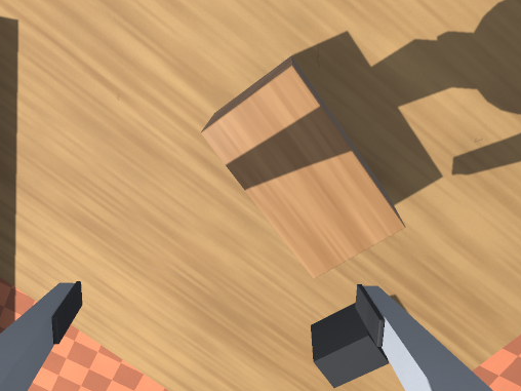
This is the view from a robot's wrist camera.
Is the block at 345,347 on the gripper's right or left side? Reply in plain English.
That's right.

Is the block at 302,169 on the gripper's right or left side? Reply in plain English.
That's right.

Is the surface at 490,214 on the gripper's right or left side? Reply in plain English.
That's right.

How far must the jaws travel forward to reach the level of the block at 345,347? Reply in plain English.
2.5 in from the fingertips.

